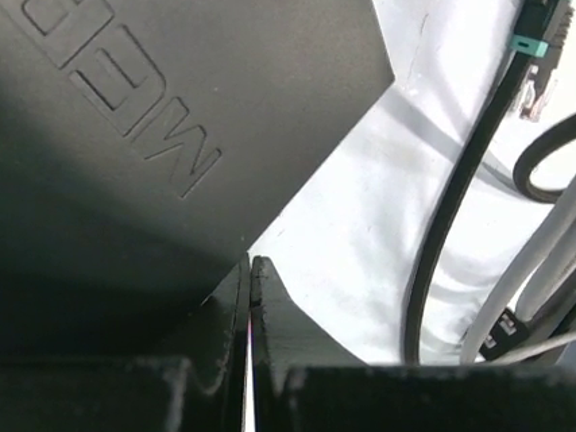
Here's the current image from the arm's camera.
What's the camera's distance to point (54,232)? 78 millimeters.
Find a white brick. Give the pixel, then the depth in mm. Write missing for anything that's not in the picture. missing
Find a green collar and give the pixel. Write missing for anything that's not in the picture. (534,43)
